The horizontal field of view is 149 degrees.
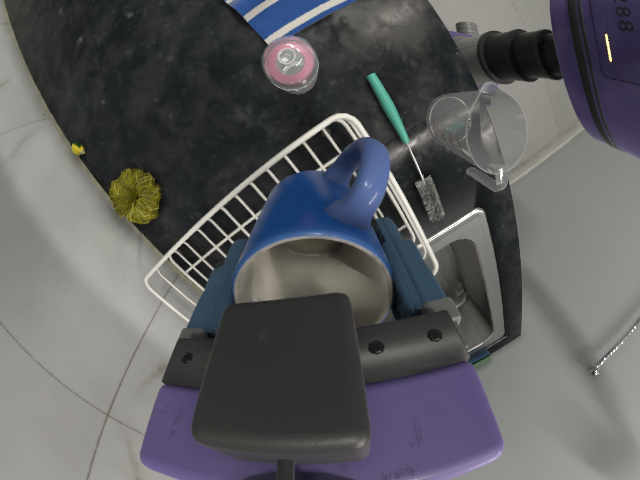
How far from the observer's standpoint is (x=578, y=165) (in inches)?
31.83

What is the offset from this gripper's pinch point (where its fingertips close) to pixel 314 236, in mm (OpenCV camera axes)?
(2, -6, -64)

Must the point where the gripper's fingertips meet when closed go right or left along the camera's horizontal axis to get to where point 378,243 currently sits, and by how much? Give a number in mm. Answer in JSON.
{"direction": "right", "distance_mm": 32}

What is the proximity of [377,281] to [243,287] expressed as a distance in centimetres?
7.2

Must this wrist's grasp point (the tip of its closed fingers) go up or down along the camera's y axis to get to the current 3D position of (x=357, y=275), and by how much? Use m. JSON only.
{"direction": "down", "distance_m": 0.019}

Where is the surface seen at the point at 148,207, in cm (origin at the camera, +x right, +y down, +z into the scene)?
(-27.7, -5.3, 33.0)

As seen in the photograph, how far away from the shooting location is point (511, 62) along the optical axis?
34.5 centimetres

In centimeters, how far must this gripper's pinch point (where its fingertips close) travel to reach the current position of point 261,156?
22.0

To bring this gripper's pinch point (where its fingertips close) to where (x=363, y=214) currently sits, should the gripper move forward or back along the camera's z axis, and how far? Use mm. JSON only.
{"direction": "back", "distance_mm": 57}

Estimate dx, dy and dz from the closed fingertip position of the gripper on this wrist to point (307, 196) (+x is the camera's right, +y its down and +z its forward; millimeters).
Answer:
(-2, -27, -32)

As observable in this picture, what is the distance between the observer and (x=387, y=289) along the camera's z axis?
0.12 meters

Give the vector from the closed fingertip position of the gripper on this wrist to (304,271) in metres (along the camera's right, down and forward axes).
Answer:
(-0.008, 0.020, 0.031)

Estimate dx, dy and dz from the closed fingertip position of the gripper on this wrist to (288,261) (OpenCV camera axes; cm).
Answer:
(-2.0, 1.2, 3.2)

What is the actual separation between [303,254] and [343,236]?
0.11m

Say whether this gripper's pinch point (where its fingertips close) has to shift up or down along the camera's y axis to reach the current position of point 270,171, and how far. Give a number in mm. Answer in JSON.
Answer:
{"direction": "up", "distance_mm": 95}

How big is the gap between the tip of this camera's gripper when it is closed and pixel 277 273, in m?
0.04

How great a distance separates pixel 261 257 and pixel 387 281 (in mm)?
86

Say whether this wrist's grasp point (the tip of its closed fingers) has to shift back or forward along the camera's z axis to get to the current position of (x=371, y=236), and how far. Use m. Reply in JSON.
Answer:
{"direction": "back", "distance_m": 0.047}

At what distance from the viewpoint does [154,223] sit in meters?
0.37

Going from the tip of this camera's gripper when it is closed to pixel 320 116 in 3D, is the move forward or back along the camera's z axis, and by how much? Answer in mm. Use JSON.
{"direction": "forward", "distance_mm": 140}
